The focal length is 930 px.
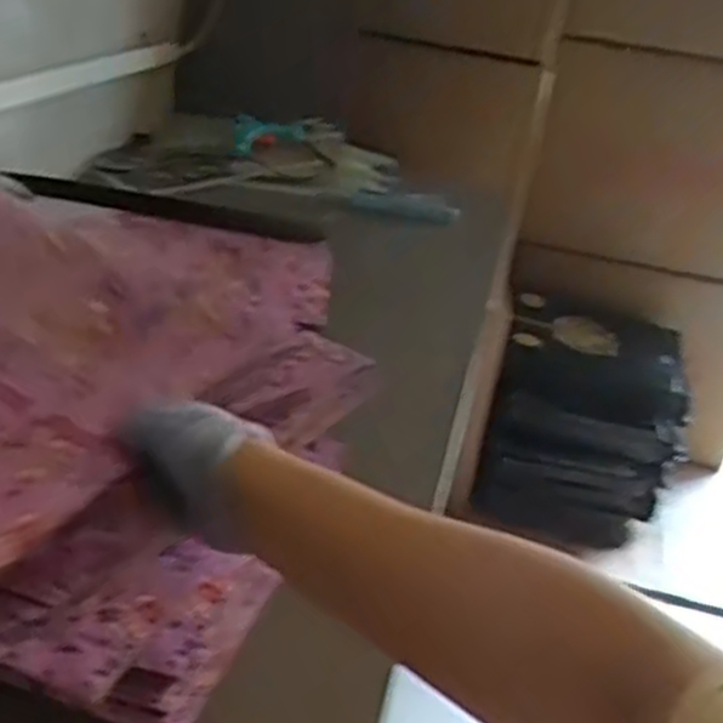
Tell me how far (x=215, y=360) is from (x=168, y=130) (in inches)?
36.32

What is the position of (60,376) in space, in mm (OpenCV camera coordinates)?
(-188, 10, 574)

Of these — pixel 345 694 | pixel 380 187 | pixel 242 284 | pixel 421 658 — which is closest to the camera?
pixel 421 658

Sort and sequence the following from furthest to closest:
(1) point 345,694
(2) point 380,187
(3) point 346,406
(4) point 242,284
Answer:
1. (2) point 380,187
2. (4) point 242,284
3. (3) point 346,406
4. (1) point 345,694

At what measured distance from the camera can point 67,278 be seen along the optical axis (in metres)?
0.631

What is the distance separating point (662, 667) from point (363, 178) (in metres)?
1.091

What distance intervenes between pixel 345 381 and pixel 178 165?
84.5 cm

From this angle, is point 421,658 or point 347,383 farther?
point 347,383

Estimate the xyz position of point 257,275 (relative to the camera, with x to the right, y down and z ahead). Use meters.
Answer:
(-0.110, -0.090, 0.973)

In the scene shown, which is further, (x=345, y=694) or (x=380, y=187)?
(x=380, y=187)

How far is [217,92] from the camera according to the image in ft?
4.931

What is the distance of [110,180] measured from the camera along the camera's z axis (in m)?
1.252

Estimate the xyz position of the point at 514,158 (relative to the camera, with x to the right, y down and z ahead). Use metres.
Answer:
(0.248, -0.329, 1.492)

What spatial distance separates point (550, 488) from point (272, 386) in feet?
4.131

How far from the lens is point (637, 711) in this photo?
1.295ft

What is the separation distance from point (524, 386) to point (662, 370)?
253 millimetres

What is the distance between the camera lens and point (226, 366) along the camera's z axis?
0.590 meters

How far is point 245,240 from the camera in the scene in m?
1.015

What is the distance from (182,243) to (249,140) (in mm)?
453

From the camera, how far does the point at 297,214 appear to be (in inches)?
49.34

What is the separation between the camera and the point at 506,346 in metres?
1.707

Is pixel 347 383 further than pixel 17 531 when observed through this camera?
Yes

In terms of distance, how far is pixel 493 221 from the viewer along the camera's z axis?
158.8 centimetres
